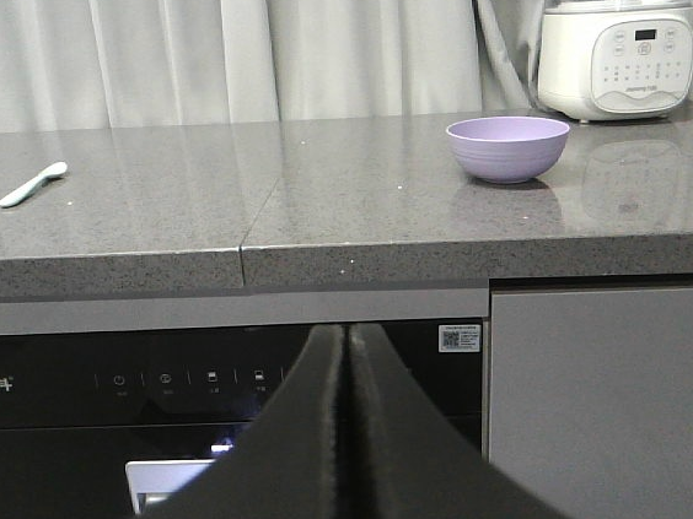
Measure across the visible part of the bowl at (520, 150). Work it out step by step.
True size ~ 11.5 cm
Edge pixels: (452, 150), (562, 150)
Apparent size = 562 - 452 = 110 px
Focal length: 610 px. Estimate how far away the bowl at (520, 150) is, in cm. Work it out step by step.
Depth = focal length * true size / apparent size = 610 * 11.5 / 110 = 63.8 cm
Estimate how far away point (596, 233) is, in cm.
54.3
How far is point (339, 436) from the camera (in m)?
0.086
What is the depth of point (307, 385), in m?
0.092
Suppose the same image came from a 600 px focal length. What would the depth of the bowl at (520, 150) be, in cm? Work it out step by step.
Depth = focal length * true size / apparent size = 600 * 11.5 / 110 = 62.7 cm
